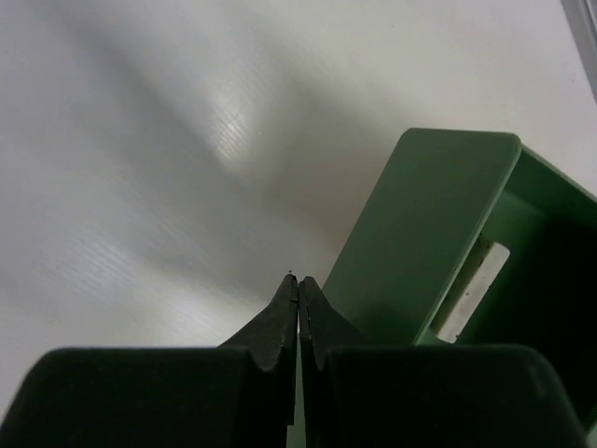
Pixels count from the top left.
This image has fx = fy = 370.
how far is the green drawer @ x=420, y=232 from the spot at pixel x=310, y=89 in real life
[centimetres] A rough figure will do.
~20 cm

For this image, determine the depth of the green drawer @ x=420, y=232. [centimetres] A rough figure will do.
~13 cm

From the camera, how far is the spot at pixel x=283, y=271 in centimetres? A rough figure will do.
~33 cm

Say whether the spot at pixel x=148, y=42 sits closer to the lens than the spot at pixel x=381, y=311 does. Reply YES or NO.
NO

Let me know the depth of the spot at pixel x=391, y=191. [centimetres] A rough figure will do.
~15 cm

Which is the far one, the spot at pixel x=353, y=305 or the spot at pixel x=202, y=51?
The spot at pixel x=202, y=51

